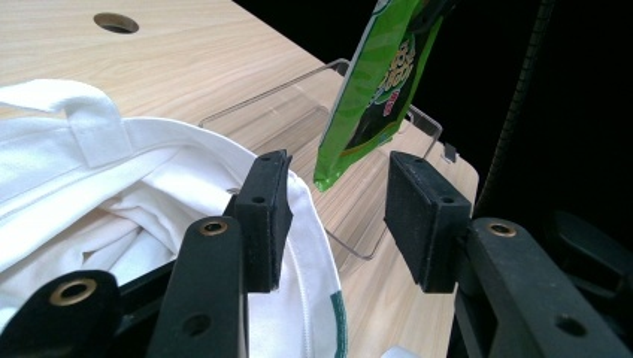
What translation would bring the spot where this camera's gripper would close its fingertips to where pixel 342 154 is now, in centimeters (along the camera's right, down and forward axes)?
(0.7, -1.8, 10.1)

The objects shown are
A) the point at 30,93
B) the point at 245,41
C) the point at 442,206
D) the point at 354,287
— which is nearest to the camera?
the point at 442,206

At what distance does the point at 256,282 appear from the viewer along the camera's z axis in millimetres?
85

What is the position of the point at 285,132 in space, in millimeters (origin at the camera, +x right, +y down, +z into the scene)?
(-38, -58, 398)

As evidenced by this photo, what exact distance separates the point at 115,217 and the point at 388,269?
0.240 metres

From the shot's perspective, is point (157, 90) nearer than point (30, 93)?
No

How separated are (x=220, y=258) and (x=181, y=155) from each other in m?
0.165

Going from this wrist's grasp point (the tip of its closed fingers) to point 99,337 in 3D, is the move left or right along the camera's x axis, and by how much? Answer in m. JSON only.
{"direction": "left", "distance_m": 0.045}

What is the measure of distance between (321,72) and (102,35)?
30.9cm

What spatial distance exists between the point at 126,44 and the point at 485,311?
0.457 metres

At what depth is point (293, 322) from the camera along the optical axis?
19.1cm

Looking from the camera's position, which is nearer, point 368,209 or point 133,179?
point 133,179

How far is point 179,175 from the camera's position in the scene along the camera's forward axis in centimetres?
20.9

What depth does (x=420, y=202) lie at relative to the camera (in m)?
0.085

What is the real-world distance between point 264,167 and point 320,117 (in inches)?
14.17

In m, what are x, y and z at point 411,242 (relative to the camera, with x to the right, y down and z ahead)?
(0.027, 0.018, 0.093)

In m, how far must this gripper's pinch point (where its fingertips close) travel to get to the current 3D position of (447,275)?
0.043

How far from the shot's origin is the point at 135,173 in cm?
19.9

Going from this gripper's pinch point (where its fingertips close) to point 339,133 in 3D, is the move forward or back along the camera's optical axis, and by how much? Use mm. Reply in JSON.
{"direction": "forward", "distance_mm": 85}

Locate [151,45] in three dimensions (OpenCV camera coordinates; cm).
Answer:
(-20.8, -16.9, 40.5)

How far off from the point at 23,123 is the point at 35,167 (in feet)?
0.082

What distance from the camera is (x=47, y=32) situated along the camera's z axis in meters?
0.347

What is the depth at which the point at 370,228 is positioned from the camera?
347 mm

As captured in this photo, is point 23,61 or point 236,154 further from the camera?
point 23,61

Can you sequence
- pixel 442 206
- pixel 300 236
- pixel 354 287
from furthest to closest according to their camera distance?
pixel 354 287 > pixel 300 236 > pixel 442 206

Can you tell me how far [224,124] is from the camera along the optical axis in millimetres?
364

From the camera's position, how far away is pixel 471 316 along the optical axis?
0.233 feet
